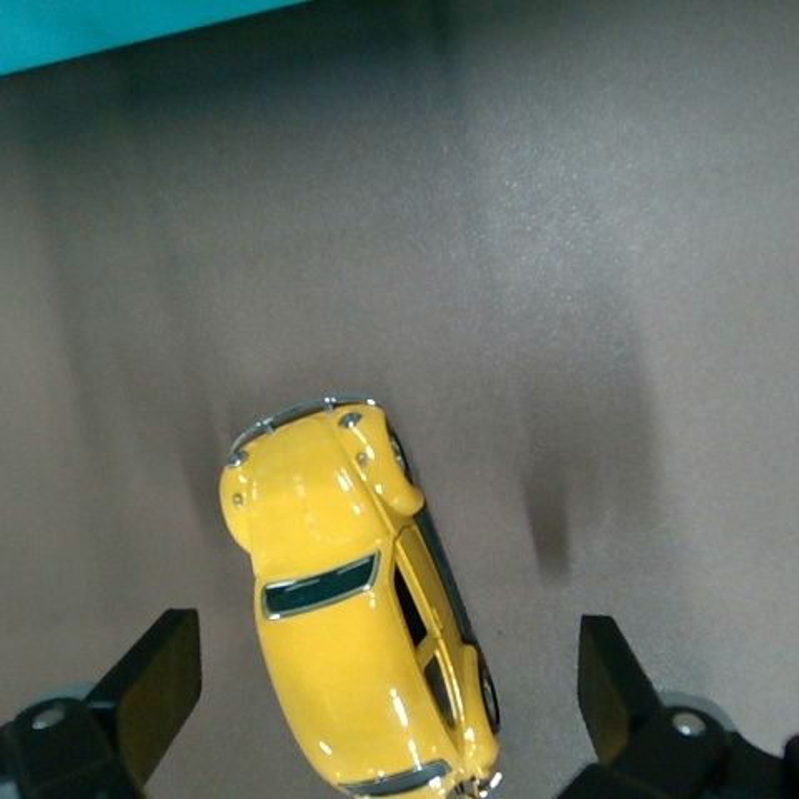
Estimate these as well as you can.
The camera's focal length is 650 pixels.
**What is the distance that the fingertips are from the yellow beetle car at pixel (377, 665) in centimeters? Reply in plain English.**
Around 2.3 centimeters to the yellow beetle car at pixel (377, 665).

